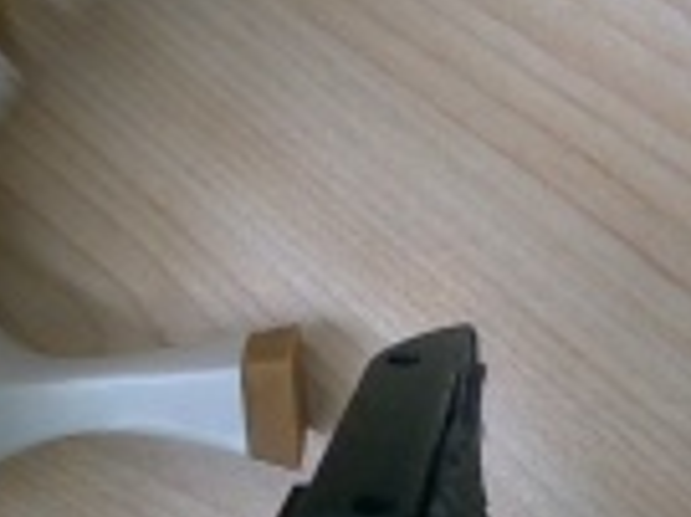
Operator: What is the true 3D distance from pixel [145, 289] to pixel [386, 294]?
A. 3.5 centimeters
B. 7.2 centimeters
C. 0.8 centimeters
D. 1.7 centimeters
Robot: A. 3.5 centimeters
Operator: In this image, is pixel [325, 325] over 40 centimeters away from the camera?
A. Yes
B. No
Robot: B. No
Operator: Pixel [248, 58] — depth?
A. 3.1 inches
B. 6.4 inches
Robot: B. 6.4 inches
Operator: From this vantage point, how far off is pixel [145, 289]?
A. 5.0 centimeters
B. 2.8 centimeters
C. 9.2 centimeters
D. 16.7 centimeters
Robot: D. 16.7 centimeters
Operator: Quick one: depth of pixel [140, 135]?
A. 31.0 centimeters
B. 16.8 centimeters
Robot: B. 16.8 centimeters
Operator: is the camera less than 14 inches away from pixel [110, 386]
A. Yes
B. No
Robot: A. Yes
